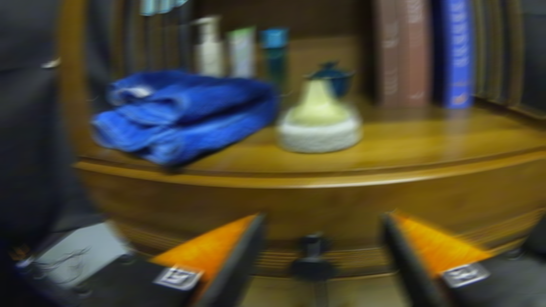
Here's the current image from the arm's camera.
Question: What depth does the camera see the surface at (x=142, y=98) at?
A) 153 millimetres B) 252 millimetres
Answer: B

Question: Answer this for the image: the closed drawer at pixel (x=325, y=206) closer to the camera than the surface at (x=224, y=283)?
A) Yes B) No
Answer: B

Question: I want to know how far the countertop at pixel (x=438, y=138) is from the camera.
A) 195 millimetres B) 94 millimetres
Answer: A

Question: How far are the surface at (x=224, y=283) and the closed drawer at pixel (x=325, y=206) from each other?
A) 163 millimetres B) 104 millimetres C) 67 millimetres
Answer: B

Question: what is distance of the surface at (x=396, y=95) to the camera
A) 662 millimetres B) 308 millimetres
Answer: B

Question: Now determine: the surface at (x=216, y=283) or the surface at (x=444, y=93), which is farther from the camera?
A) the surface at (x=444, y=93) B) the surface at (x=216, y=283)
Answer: A

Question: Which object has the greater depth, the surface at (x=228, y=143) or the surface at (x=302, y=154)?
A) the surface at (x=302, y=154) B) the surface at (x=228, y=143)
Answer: B

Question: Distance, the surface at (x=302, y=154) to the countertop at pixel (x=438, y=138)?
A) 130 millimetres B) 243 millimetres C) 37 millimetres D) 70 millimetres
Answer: A

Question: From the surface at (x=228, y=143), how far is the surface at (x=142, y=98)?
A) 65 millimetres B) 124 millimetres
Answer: B

